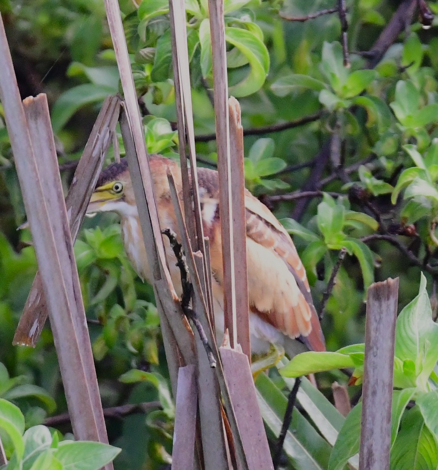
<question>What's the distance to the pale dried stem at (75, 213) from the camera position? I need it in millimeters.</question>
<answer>696 mm</answer>
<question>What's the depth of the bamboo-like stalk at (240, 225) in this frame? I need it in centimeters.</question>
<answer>67.0 cm</answer>
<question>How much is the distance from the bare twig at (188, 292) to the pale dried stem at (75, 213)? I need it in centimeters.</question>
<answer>9.8 cm</answer>
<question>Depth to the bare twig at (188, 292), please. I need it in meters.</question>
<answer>0.652 m</answer>
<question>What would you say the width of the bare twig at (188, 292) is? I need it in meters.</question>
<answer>0.006 m</answer>
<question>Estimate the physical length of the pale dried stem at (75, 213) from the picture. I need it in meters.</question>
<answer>0.166 m</answer>
